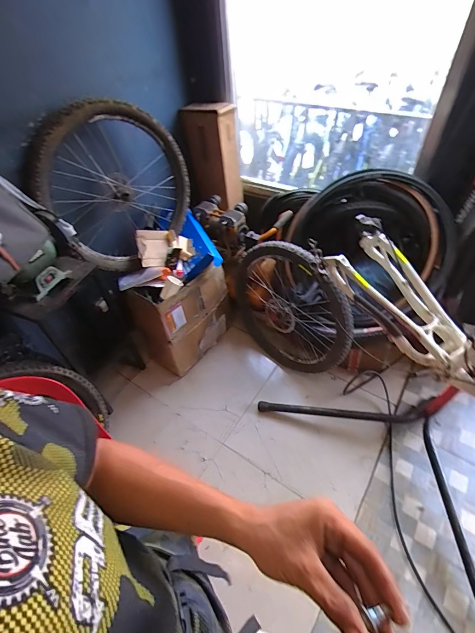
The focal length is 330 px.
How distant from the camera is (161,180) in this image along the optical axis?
4.488 feet

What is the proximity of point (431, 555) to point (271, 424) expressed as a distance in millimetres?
716

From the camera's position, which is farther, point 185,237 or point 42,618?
point 185,237

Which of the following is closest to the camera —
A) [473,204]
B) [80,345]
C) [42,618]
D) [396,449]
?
[42,618]

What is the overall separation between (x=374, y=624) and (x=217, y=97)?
1.826 m

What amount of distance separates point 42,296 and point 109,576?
3.394 feet

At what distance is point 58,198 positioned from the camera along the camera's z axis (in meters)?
1.142

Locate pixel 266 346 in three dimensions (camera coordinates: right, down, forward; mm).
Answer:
(153, 162, 1753)

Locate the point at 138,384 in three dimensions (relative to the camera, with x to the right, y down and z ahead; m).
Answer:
(-0.485, 0.335, 1.614)

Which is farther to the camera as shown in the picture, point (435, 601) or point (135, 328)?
point (135, 328)

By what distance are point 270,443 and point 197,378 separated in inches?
18.48

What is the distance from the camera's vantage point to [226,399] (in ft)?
5.093

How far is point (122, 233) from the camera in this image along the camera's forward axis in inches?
53.29

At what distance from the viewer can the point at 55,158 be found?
3.530 feet

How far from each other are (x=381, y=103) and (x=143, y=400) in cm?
236.2

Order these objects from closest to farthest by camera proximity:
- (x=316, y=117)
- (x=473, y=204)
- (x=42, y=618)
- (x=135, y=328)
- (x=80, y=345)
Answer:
1. (x=42, y=618)
2. (x=473, y=204)
3. (x=80, y=345)
4. (x=135, y=328)
5. (x=316, y=117)

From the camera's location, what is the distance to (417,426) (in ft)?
4.466

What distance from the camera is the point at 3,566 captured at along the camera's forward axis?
0.194m

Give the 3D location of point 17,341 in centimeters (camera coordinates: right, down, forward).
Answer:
(-78.1, 8.8, 116.5)

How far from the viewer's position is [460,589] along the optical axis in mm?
1084

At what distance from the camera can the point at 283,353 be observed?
1.693m

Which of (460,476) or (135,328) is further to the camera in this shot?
(135,328)

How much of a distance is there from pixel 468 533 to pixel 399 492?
0.249 metres
